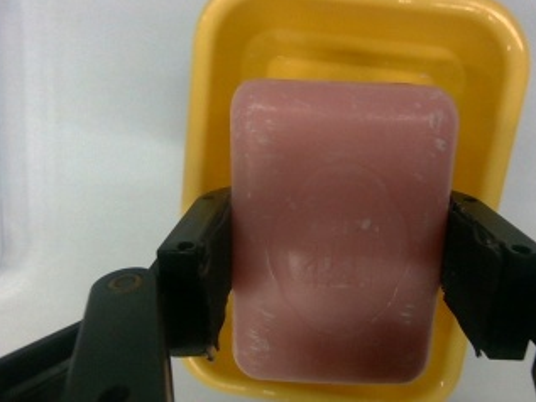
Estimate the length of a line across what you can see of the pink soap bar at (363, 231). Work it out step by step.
Physical span ≈ 4.6 cm
Edge pixels: (234, 231), (443, 231)
Apparent span = 443 - 234 = 209 px
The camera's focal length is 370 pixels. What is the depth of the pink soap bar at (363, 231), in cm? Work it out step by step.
Distance from the camera = focal length * physical span / apparent span = 370 * 4.6 / 209 = 8.1 cm
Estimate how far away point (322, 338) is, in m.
0.08
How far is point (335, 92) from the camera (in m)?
0.07
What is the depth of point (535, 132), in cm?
13.5
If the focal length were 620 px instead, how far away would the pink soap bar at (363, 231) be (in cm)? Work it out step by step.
Distance from the camera = focal length * physical span / apparent span = 620 * 4.6 / 209 = 13.6 cm
